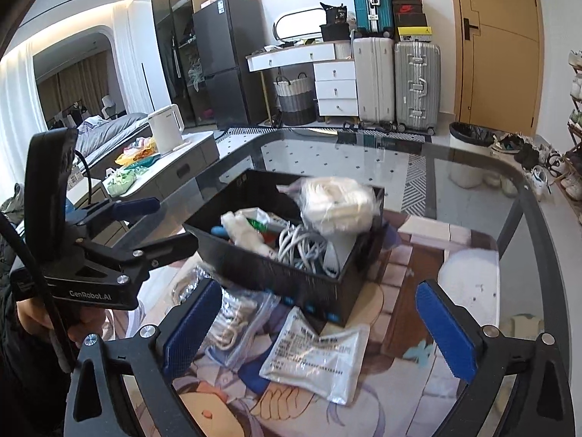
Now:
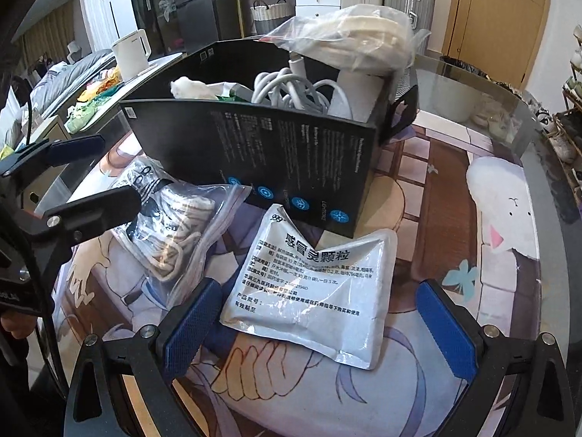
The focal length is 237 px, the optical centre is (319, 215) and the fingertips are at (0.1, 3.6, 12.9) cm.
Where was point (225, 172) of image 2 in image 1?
[263, 284]
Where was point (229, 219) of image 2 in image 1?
[267, 316]
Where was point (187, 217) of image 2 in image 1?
[239, 312]
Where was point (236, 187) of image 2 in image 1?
[270, 296]
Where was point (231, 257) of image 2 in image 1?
[267, 337]
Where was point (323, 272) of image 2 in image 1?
[322, 349]
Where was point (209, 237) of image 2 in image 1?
[254, 326]
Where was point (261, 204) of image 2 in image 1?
[286, 305]
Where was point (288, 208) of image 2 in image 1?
[303, 310]
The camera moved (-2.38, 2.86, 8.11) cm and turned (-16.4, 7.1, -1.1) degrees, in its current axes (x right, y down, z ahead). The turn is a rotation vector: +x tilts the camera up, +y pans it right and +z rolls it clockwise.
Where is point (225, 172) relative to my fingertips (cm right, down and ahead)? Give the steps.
Same point in image 1: (263, 284)
Lens distortion: too large to triangulate
Depth by eye ≈ 12.7 cm
Right of the camera ≈ -5.4 cm
Down from the camera ≈ -2.5 cm
From the fingertips = (right, down, depth) − fingertips = (-5.4, -2.5, 12.7) − (0.1, 3.6, 12.9) = (-5.5, -6.1, -0.2) cm
Between the fingers? no
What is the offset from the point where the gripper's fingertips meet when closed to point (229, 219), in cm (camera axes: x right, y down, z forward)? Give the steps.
Same point in image 1: (267, 316)
Lens distortion: too large to triangulate
Depth by eye ≈ 12.0 cm
Right of the camera ≈ -4.8 cm
Down from the camera ≈ 0.2 cm
From the fingertips = (right, down, depth) − fingertips = (-4.8, 0.2, 12.0) − (0.1, 3.6, 12.9) = (-4.9, -3.4, -0.9) cm
Between the fingers? no
